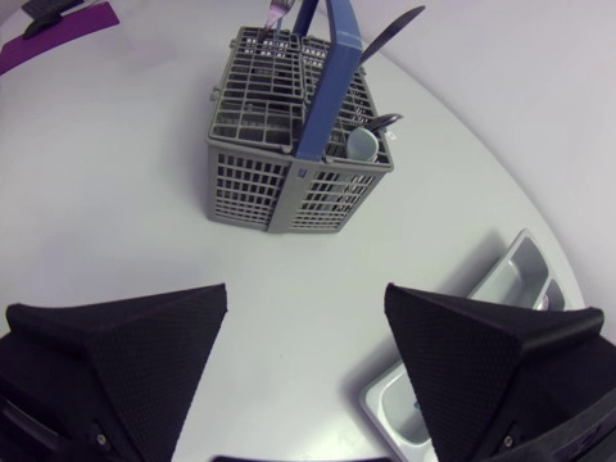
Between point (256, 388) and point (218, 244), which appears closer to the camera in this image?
point (256, 388)

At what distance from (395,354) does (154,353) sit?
269 mm

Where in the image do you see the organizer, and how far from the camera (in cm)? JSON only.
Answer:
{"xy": [516, 277], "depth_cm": 37.9}

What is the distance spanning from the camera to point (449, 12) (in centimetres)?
45.3

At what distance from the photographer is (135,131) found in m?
0.314

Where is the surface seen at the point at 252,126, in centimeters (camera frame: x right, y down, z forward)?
(-4.1, -7.7, 20.2)

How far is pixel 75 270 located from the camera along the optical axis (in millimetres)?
218

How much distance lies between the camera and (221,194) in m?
0.243

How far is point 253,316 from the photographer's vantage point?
0.841 feet

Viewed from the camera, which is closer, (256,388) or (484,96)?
(256,388)

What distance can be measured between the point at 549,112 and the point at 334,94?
56.2 cm

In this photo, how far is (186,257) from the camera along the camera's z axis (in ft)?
0.866

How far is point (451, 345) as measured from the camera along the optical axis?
0.063 meters

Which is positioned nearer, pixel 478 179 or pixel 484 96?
pixel 478 179

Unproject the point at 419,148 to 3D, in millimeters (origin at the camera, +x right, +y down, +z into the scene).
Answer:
(189, -139, 458)

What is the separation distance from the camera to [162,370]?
62 mm

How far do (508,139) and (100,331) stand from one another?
0.713 m

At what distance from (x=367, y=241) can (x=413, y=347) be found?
0.255m
